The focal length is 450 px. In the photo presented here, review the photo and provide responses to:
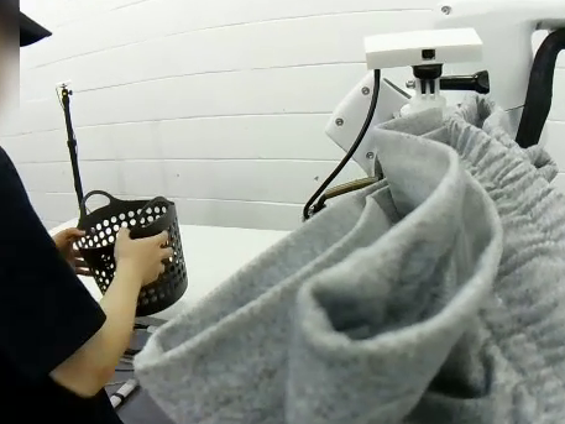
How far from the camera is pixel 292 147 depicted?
1.885 metres

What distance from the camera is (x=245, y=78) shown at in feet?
6.203

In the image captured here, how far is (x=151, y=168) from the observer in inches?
85.74

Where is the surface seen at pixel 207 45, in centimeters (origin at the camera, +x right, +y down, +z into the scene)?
(-34.1, -75.4, 190.8)

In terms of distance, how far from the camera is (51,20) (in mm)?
2131

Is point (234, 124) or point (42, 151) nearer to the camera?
point (234, 124)

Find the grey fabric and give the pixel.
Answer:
(417, 340)

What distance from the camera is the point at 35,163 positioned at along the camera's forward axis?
248.7 centimetres

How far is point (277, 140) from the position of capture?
1.902 metres

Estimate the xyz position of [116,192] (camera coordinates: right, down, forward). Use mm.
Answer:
(-894, -112, 2307)

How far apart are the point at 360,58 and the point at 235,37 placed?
0.557m

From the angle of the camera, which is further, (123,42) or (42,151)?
(42,151)

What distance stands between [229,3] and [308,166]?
31.96 inches

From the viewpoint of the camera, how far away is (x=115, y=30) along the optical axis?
203.0 cm

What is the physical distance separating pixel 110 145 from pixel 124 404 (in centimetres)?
131.4

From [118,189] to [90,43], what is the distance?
80.1cm

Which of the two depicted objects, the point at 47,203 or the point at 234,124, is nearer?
the point at 234,124

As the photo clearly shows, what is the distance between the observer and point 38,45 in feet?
7.239
